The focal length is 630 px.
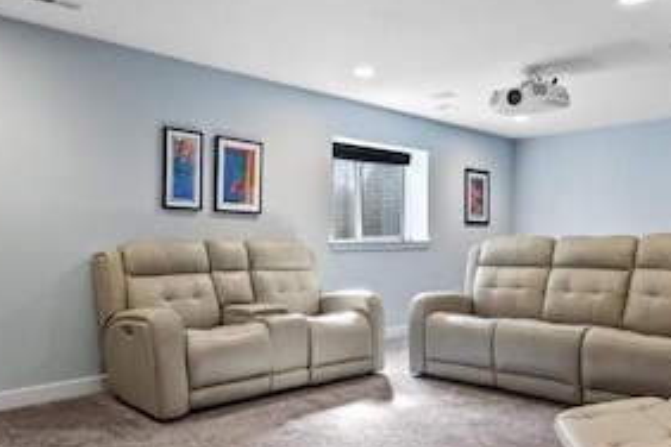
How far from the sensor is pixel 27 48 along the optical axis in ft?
12.9

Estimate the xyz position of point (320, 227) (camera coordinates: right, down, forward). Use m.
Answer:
(-0.13, 0.04, 5.60)

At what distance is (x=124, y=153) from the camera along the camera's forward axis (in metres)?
4.35

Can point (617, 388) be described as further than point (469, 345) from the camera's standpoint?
No

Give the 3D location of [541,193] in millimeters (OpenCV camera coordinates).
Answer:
(2560, -355, 7818)

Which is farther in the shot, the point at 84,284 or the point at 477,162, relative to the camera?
the point at 477,162

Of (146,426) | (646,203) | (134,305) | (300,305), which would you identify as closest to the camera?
(146,426)

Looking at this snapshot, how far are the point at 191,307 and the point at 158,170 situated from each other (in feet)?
3.37

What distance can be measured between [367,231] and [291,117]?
1.58m

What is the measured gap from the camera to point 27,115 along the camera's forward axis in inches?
154

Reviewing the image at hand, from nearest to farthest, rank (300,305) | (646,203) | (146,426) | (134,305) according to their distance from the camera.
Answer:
(146,426), (134,305), (300,305), (646,203)

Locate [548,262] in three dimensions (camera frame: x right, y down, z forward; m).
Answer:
(1.57, 0.30, 4.62)

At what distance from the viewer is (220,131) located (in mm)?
4900

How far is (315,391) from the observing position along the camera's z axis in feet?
13.6

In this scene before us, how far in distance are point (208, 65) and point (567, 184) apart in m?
4.73

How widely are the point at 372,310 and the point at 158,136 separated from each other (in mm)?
1976

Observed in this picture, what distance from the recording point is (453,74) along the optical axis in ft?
16.6

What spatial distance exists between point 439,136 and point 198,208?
322 cm

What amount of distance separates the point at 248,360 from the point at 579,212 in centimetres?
510

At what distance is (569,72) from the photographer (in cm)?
497

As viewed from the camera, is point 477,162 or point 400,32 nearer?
point 400,32

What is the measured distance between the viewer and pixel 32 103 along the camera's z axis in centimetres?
393

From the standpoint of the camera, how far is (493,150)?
775 cm
